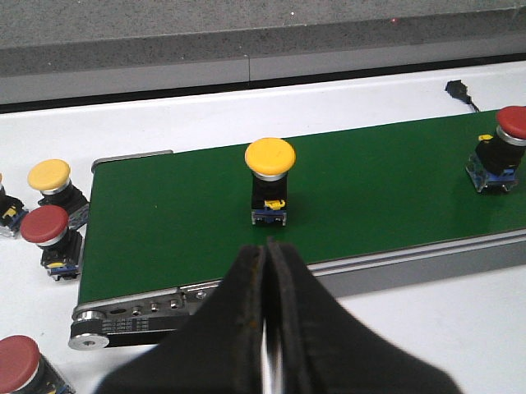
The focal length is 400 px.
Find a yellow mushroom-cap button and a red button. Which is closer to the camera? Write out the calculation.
Yellow mushroom-cap button: at (50, 174), depth ≈ 38.3 cm
Red button: at (44, 223), depth ≈ 34.6 cm
Depths: 34.6 < 38.3
Closer to the camera: red button
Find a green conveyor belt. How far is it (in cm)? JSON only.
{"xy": [379, 188], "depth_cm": 37.6}
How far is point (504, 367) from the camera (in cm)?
33.7
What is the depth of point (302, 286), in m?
0.089
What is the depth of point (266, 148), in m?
0.304
